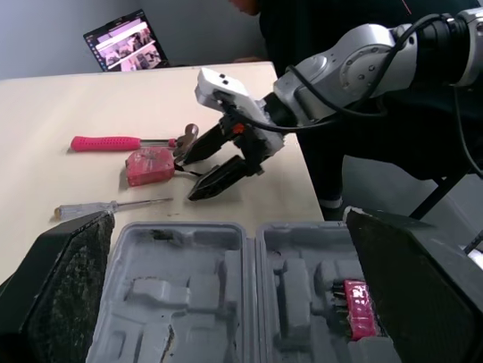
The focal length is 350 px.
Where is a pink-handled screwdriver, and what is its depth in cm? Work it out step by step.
Position in the image: (81, 143)
Edge pixels: (71, 143), (176, 143)
Span in the image = 176 − 71 = 105 px
True span ≈ 14.4 cm
Distance from the camera = focal length × true span / span in the image = 350 × 14.4 / 105 = 48.0 cm
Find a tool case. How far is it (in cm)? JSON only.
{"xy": [208, 311], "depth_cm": 27.3}
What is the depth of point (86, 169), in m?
0.450
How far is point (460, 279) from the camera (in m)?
0.061
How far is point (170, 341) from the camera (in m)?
0.256
